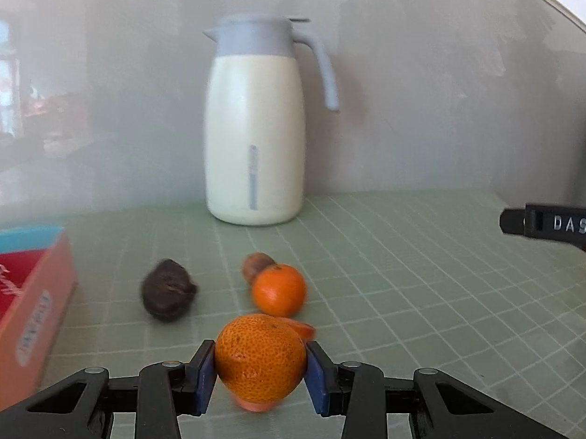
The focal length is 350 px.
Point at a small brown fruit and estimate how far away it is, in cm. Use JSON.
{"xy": [257, 261], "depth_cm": 29.7}
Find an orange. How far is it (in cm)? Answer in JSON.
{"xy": [278, 291], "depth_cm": 25.7}
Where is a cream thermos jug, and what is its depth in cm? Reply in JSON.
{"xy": [255, 113], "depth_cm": 36.9}
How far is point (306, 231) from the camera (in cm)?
41.7
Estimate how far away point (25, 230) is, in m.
0.28
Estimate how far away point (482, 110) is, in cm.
54.8
